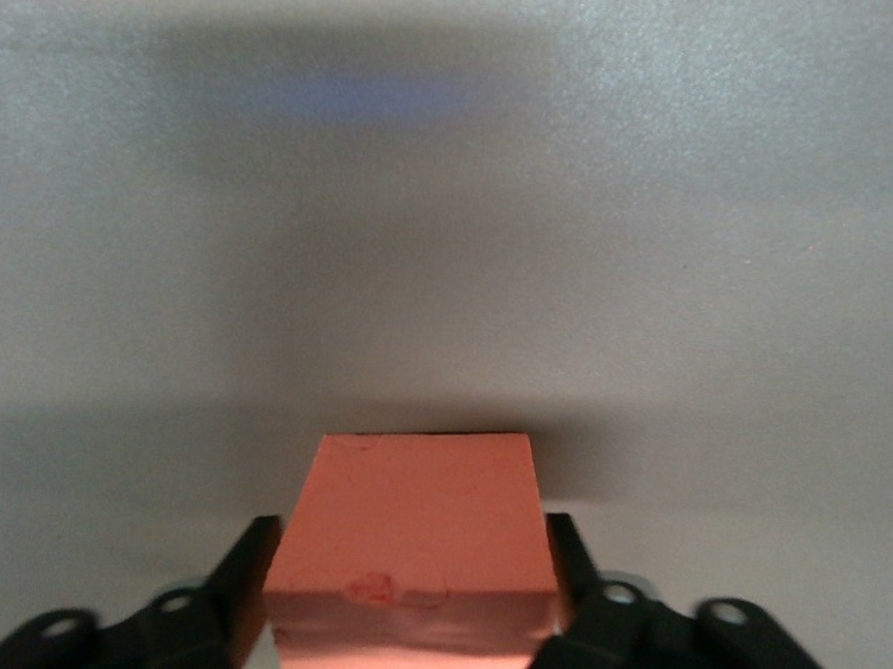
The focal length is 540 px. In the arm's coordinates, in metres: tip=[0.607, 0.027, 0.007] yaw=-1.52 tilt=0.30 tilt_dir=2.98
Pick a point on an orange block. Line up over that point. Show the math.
Orange block: pixel (412, 528)
Going straight down, the gripper lands at: (419, 499)
Gap right in the picture ≈ 0.003 m
Gap up in the picture ≈ 0.024 m, ignoring height (the point only appears below the landing spot because of the viewpoint)
Picture right, in the arm's axes = (cos(yaw), sin(yaw)) = (cos(-1.52), sin(-1.52)) = (0.051, -0.999)
Picture up, in the arm's axes = (-sin(yaw), cos(yaw)) = (0.999, 0.051)
Move = gap right * picture right + gap up * picture up = 0.003 * (0.051, -0.999) + 0.024 * (0.999, 0.051) = (0.024, -0.002) m
New position = tip + move = (0.607, 0.027) + (0.024, -0.002) = (0.631, 0.025) m
Length of the move = sqrt(0.024^2 + (-0.002)^2) = 0.024 m
Lined up already (within 0.02 m)? 0.024 >= 0.02, so no
